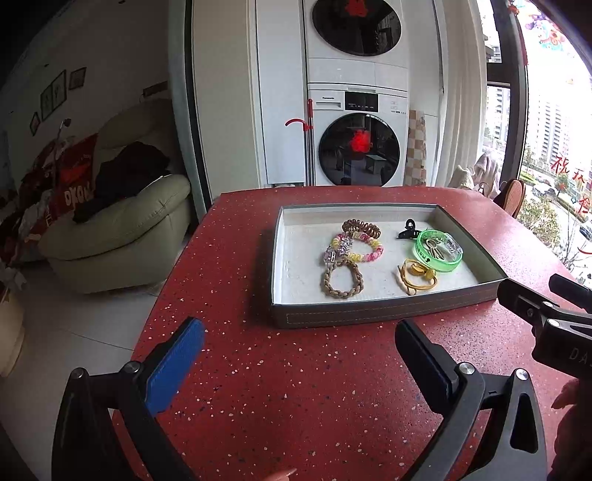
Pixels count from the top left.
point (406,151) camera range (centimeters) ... 120
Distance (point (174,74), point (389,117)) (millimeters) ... 1152
